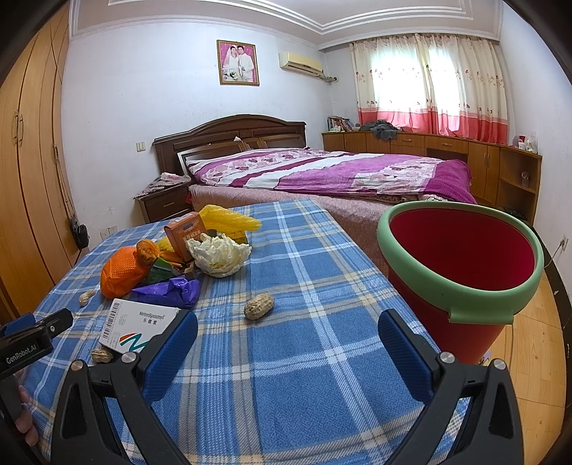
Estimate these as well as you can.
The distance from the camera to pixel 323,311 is 0.181 m.
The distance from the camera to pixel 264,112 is 2.409 m.
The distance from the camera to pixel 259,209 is 0.470 m.
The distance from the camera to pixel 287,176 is 1.093 m.
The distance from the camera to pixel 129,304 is 0.155 m.
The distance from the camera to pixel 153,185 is 1.602 m.
